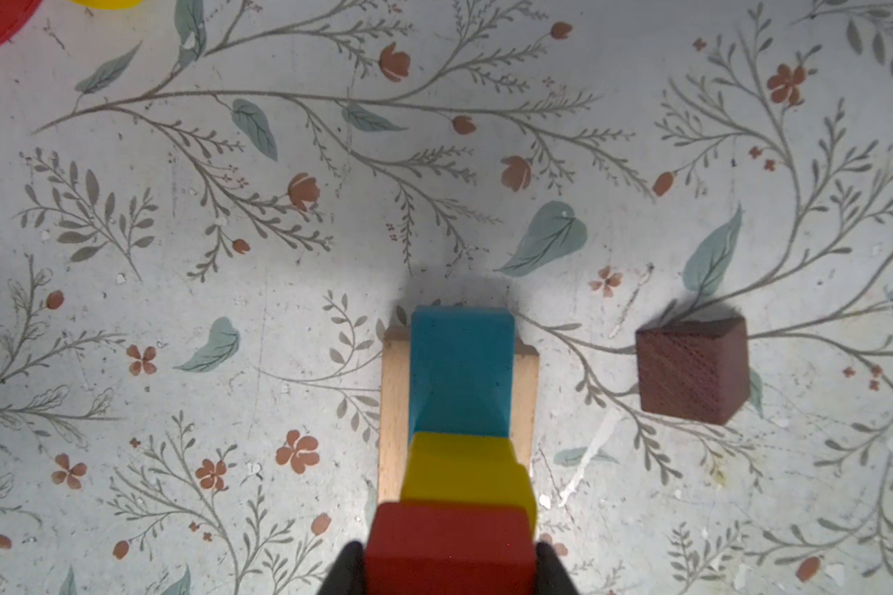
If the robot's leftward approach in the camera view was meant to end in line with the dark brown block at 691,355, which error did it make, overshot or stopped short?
Overshot.
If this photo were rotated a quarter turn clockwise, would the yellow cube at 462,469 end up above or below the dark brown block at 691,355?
Above.
